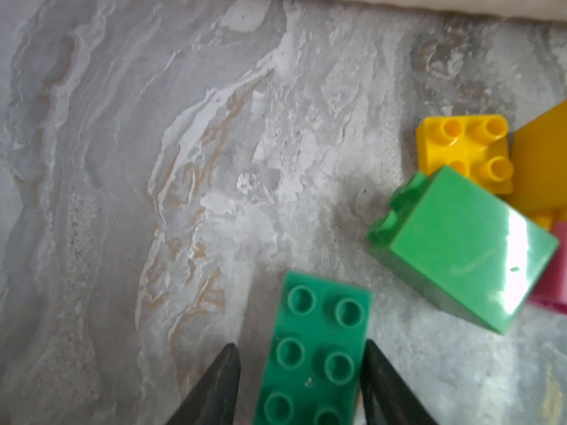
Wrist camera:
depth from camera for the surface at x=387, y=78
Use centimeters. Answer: The surface at x=387, y=78 sits about 11.3 cm away.
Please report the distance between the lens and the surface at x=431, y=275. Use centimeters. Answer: 6.7 cm, roughly.
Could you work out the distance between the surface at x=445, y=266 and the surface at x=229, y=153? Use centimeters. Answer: Around 9.8 cm, point to point.
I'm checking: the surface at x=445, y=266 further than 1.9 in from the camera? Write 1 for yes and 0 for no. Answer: 1
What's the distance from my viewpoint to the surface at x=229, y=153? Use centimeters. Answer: Roughly 11.7 cm from the viewpoint.
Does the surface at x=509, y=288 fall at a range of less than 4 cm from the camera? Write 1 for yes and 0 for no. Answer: 0
